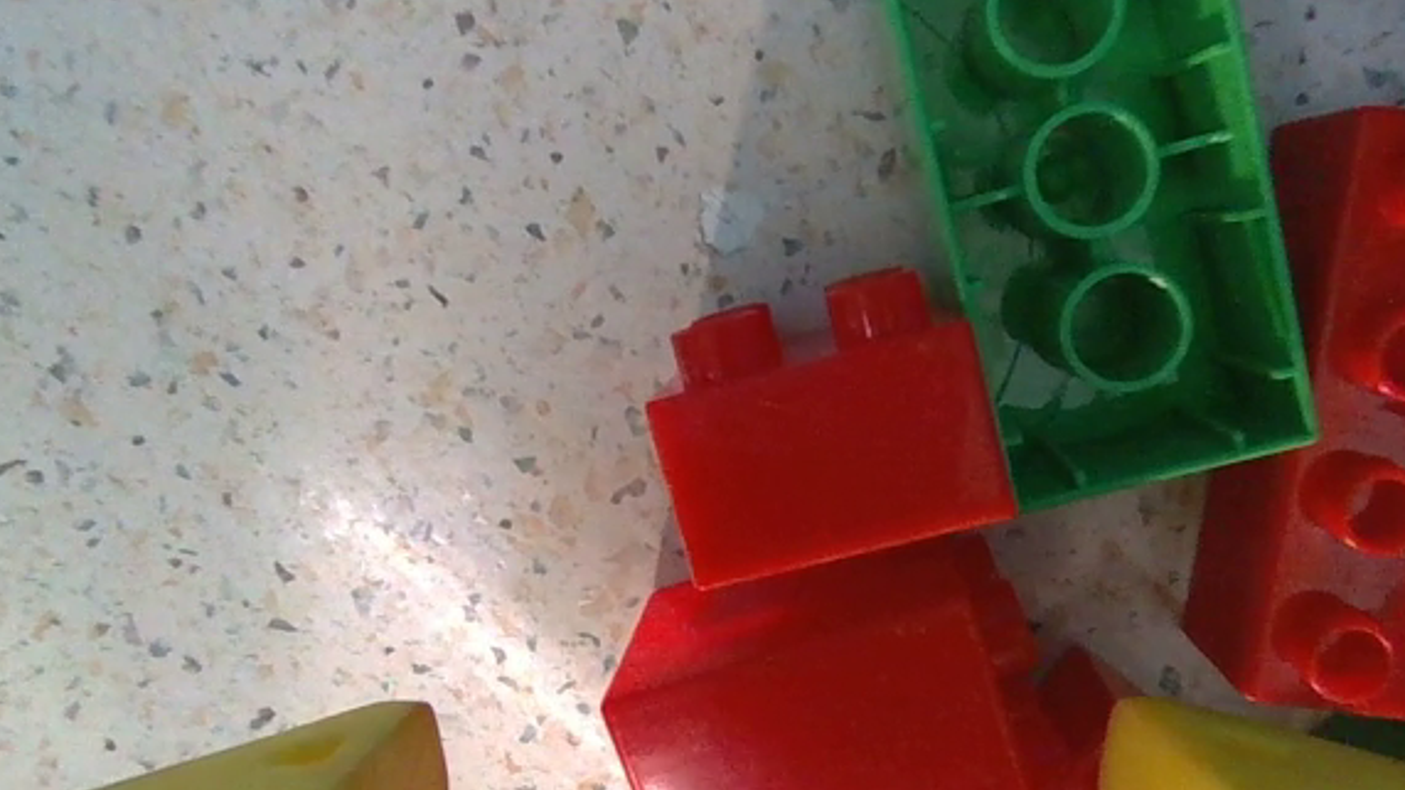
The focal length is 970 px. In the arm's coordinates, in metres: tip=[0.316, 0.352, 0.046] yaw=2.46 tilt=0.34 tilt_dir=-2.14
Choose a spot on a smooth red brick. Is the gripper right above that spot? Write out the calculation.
Smooth red brick: at (827, 774)
Going straight down, the gripper lands at: (771, 741)
Offset right in the image: about 0.005 m
Offset up in the image: about -0.003 m
Image right, in the arm's axes = (cos(yaw), sin(yaw)) = (cos(2.46), sin(2.46)) = (-0.777, 0.630)
Image up, in the arm's axes = (-sin(yaw), cos(yaw)) = (-0.630, -0.777)
Move = offset right * image right + offset up * image up = 0.005 * (-0.777, 0.630) + (-0.003) * (-0.630, -0.777) = (-0.002, 0.005) m
Target = tip + move = (0.316, 0.352) + (-0.002, 0.005) = (0.314, 0.357) m
Distance to move = sqrt((-0.002)^2 + 0.005^2) = 0.005 m
Lined up (within 0.02 m)? 0.005 < 0.02, so yes
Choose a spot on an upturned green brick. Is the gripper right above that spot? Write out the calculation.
Upturned green brick: at (1088, 161)
Going straight down, the gripper lands at: (771, 741)
Offset right in the image: about 0.034 m
Offset up in the image: about 0.057 m
Image right, in the arm's axes = (cos(yaw), sin(yaw)) = (cos(2.46), sin(2.46)) = (-0.777, 0.630)
Image up, in the arm's axes = (-sin(yaw), cos(yaw)) = (-0.630, -0.777)
Move = offset right * image right + offset up * image up = 0.034 * (-0.777, 0.630) + 0.057 * (-0.630, -0.777) = (-0.062, -0.023) m
Target = tip + move = (0.316, 0.352) + (-0.062, -0.023) = (0.254, 0.329) m
Distance to move = sqrt((-0.062)^2 + (-0.023)^2) = 0.066 m
Lined up (within 0.02 m)? 0.066 >= 0.02, so no
